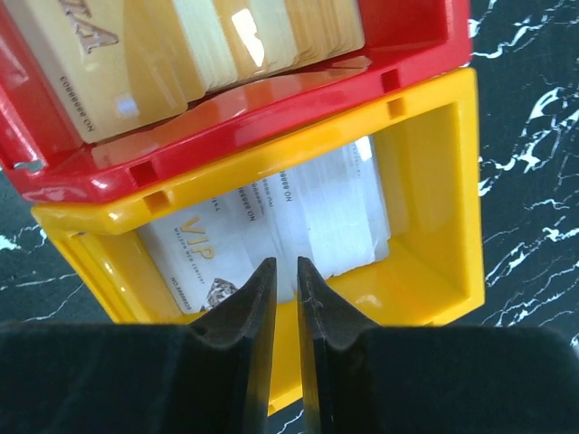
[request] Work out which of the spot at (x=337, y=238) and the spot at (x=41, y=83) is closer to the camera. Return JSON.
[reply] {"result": "spot at (x=41, y=83)"}
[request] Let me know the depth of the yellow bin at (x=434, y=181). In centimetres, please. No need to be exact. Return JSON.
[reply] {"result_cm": 16}
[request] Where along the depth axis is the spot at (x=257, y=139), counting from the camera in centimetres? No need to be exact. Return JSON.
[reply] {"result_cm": 12}
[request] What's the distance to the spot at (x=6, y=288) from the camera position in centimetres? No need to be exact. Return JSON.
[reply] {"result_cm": 19}
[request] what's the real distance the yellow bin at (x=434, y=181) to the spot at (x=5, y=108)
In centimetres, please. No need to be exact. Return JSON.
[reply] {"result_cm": 17}
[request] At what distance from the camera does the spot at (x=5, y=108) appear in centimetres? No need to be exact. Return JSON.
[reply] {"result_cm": 12}
